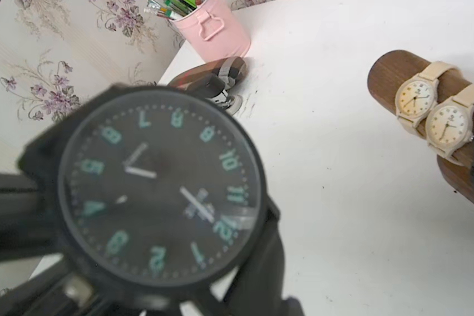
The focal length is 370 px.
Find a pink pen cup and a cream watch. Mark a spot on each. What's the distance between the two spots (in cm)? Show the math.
Pink pen cup: pixel (210, 28), depth ≈ 60.5 cm
Cream watch: pixel (418, 92), depth ≈ 29.3 cm
Gap across the image ≈ 23.9 cm
Depth gap = 60.5 - 29.3 = 31.2 cm
Total distance = √(gap across the image² + depth gap²) = √(23.9² + 31.2²) = 39.3 cm
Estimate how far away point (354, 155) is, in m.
0.40
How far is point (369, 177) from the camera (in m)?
0.38
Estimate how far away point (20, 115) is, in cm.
63.7
